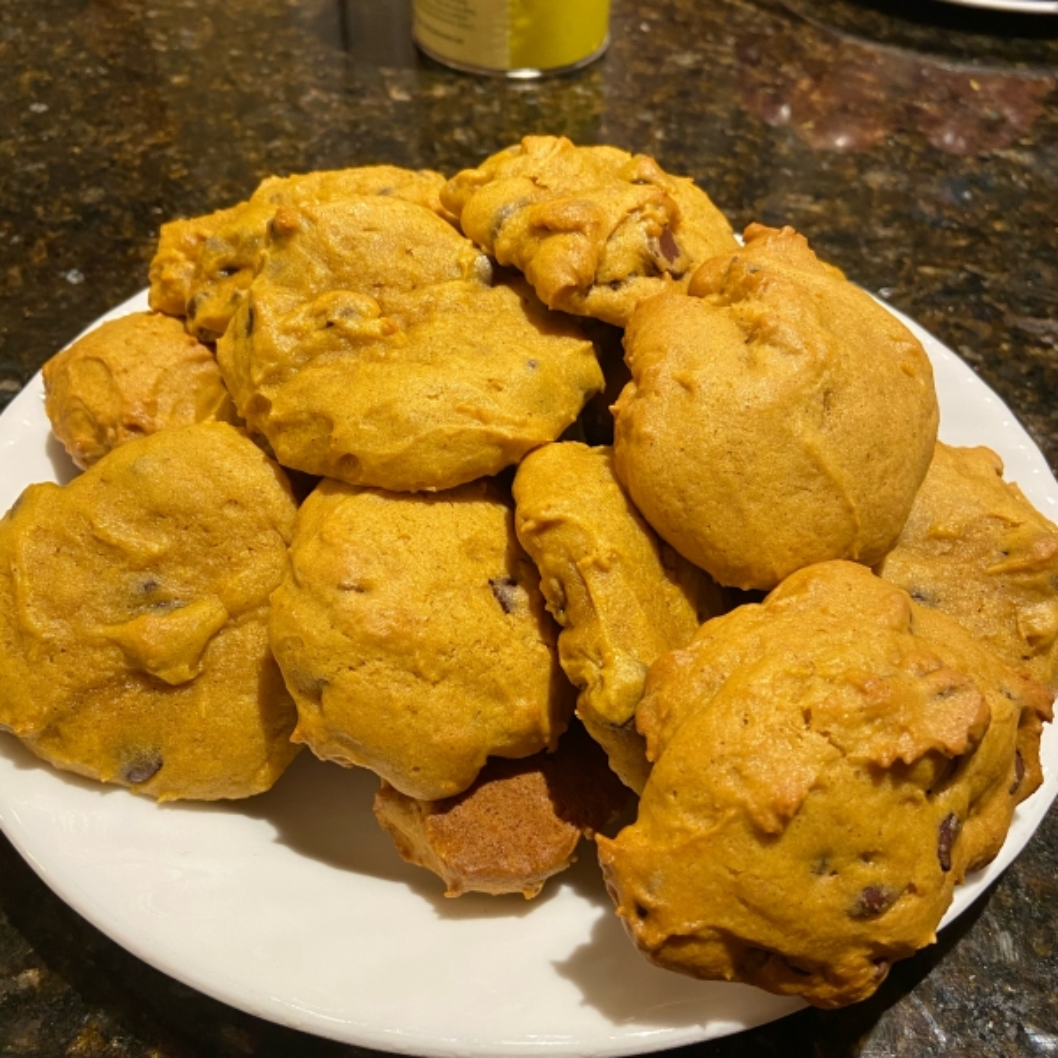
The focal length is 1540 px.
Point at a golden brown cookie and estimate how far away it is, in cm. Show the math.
Pixel: (820, 785)
Opposite edges: (665, 965), (958, 626)
Apparent span = sqrt((958 - 665)**2 + (965 - 626)**2) = 448 px
True span ~ 7.3 cm
Depth = focal length * true span / apparent span = 1540 * 7.3 / 448 = 25.1 cm
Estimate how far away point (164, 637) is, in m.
0.29
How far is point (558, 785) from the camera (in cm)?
29.4
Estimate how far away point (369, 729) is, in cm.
27.8
